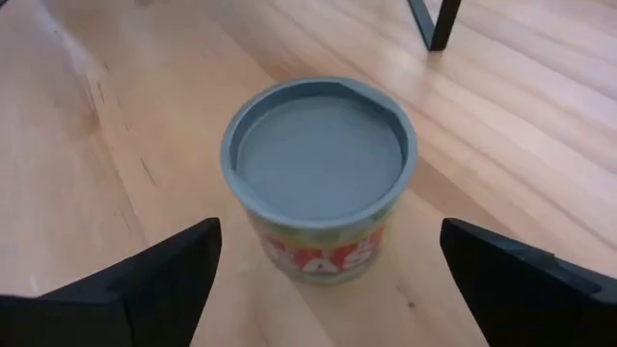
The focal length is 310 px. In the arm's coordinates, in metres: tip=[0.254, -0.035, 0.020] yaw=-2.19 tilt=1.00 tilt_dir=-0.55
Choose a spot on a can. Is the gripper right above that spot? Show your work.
Can: at (320, 148)
Where the gripper would land: (336, 228)
Gap right in the picture ≈ -0.004 m
Gap up in the picture ≈ 0.018 m
Picture right, in the arm's axes = (cos(yaw), sin(yaw)) = (cos(-2.19), sin(-2.19)) = (-0.580, -0.814)
Picture up, in the arm's axes = (-sin(yaw), cos(yaw)) = (0.814, -0.580)
Move = gap right * picture right + gap up * picture up = -0.004 * (-0.580, -0.814) + 0.018 * (0.814, -0.580) = (0.017, -0.007) m
New position = tip + move = (0.254, -0.035) + (0.017, -0.007) = (0.271, -0.042) m
Distance to move = sqrt(0.017^2 + (-0.007)^2) = 0.018 m
Lined up (within 0.02 m)? 0.018 < 0.02, so yes
